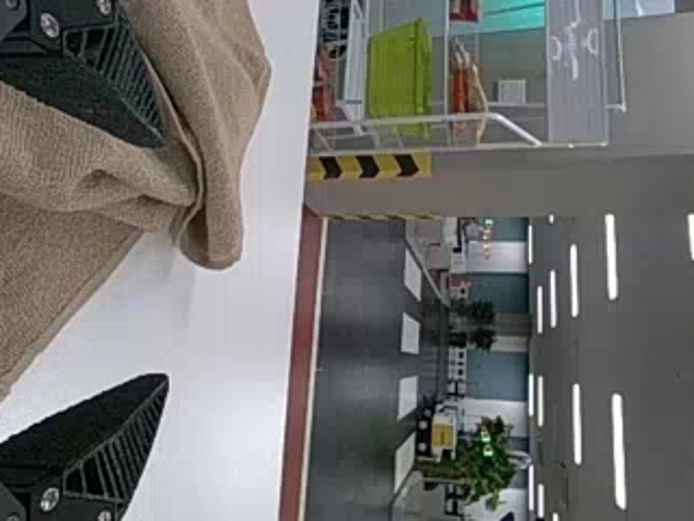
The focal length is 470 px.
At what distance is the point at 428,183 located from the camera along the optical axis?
7.939 ft

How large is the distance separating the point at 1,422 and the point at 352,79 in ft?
6.32

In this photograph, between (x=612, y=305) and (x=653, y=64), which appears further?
(x=612, y=305)

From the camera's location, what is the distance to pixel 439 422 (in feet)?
27.22

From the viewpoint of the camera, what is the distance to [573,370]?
26.232ft

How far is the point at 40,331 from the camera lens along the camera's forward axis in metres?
0.24

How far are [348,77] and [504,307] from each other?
12.45m

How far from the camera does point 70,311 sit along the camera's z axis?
0.26 meters

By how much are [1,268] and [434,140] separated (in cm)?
167.1

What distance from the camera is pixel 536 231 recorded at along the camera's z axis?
12.09m

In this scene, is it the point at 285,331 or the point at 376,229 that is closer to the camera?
the point at 285,331

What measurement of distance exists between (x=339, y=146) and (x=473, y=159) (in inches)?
24.95

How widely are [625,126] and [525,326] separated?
39.824 ft

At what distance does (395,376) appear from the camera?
624.5cm

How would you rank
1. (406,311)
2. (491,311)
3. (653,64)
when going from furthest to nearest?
1. (491,311)
2. (406,311)
3. (653,64)

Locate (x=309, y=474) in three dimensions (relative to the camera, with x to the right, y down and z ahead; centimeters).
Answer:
(-24.3, 137.3, 302.1)

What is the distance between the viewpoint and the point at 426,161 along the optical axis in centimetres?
220.8

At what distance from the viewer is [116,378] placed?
30.7 cm

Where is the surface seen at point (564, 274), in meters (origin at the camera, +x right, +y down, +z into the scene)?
(4.227, 0.275, 9.063)

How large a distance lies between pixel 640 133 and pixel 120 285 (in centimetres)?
222.9

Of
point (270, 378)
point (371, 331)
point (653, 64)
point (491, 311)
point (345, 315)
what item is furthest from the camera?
point (491, 311)

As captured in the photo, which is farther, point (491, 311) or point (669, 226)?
point (491, 311)

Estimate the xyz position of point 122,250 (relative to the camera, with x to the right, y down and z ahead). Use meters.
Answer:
(-0.141, -0.006, 0.295)
